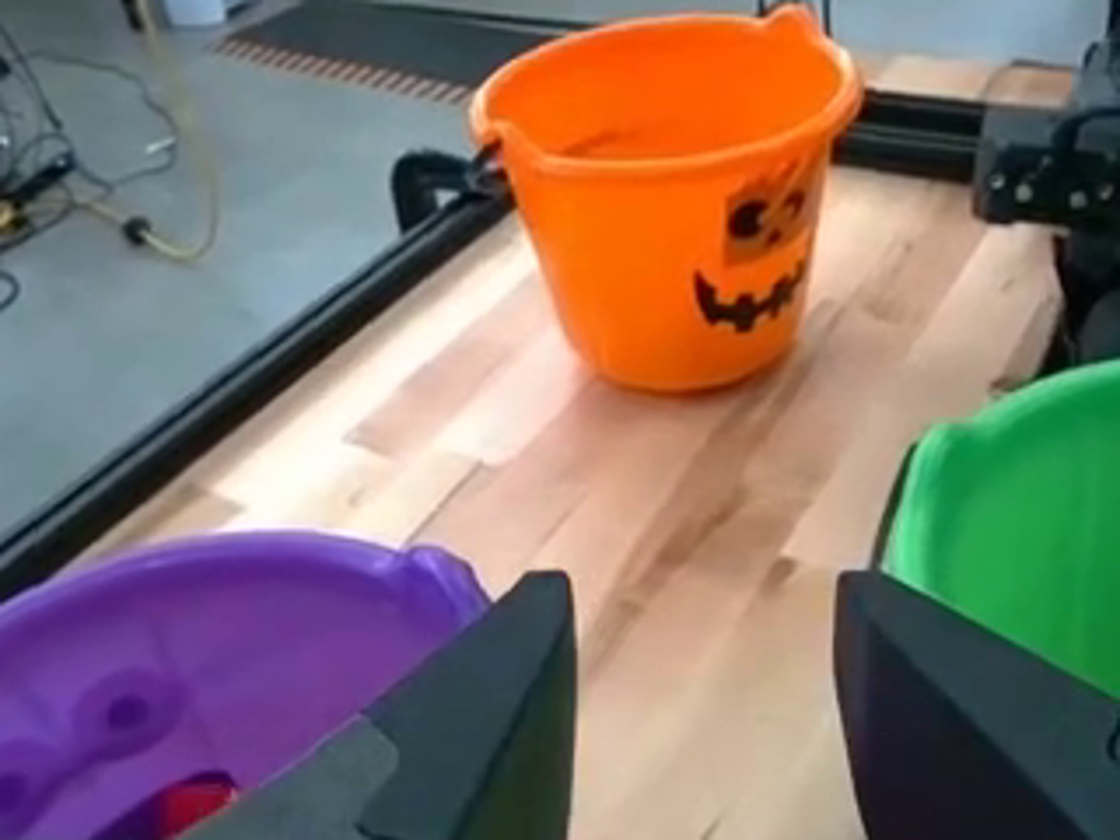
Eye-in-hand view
Suppose the image is cut in two down the middle and only the left piece is saved. Is the purple basket located at (169, 670) in the saved piece?

yes

Sorting detections by x ascending, would the purple basket located at (169, 670) come after or before an object sitting exactly at the image centre?

before

